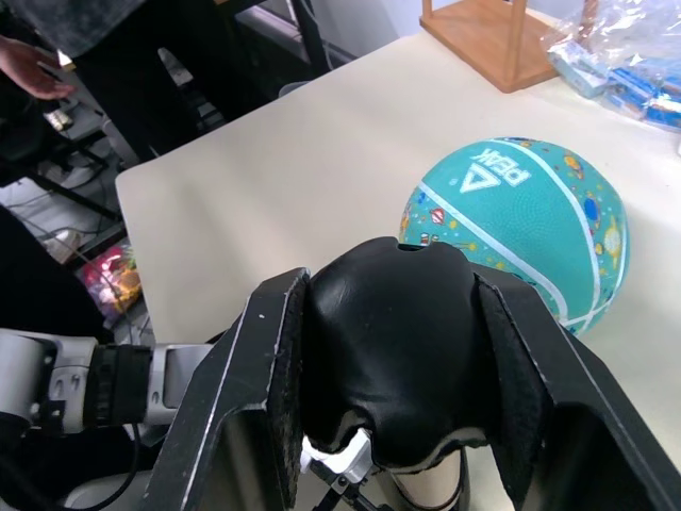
**Question:** How far is the spot at pixel (x=395, y=373) from where the picture was taken?
**Answer:** The spot at pixel (x=395, y=373) sits about 2.7 inches away.

**Question:** From where this photo was taken, how far away is the spot at pixel (x=437, y=333)?
**Answer:** The spot at pixel (x=437, y=333) sits about 2.8 inches away.

**Question:** Given the spot at pixel (x=11, y=379) and the spot at pixel (x=424, y=320), return the one farther from the camera.
**Answer:** The spot at pixel (x=11, y=379) is further away.

**Question:** If you stretched a string from the spot at pixel (x=437, y=333) straight to the spot at pixel (x=414, y=344), how long would it be?
**Answer:** Just about 0.2 inches.

**Question:** So how far is the spot at pixel (x=11, y=379) from the spot at pixel (x=61, y=353)?
**Answer:** It comes to 1.2 inches.

**Question:** Which one is closer up, the spot at pixel (x=61, y=353) or the spot at pixel (x=414, y=344)?
**Answer:** Going with the spot at pixel (x=414, y=344).

**Question:** What's the 3D distance the spot at pixel (x=424, y=320) to the spot at pixel (x=395, y=373)?
**Answer:** ~0.4 inches

